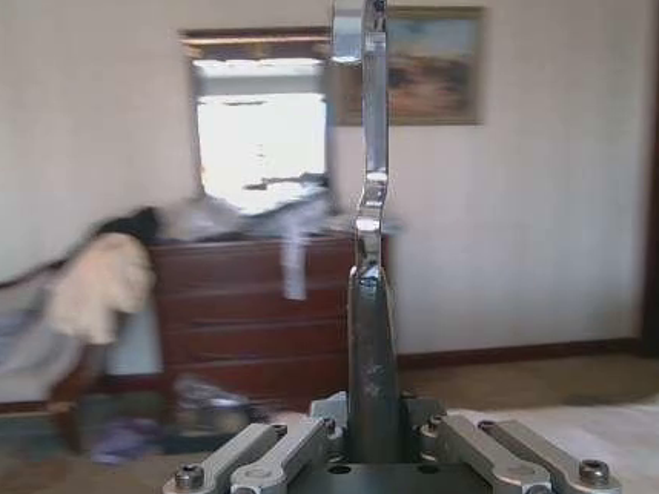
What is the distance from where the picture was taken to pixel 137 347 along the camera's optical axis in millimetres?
3397

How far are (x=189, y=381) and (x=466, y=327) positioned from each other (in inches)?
64.13

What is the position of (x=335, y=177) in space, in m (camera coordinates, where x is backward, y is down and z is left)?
(-3.338, -0.380, -0.036)

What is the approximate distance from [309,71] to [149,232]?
117.8cm

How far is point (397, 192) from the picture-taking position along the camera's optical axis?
3371mm

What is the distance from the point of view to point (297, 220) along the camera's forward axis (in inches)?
113.16

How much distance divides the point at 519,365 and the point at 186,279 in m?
1.985

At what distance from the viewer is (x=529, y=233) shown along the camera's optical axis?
11.494 feet

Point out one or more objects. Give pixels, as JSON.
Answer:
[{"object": "clothes hanger", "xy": [366, 191]}]

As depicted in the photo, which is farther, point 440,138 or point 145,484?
point 440,138

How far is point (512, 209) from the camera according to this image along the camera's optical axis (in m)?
3.471

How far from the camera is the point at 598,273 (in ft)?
11.749

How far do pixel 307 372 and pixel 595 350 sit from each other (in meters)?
1.849

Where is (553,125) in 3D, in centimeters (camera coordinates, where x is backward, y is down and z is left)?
(-341.7, -68.8, -126.8)

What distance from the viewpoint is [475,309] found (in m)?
3.548

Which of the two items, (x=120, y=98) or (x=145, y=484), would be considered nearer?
(x=145, y=484)

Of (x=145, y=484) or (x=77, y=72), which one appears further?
(x=77, y=72)

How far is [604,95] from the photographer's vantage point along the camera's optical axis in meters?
3.415
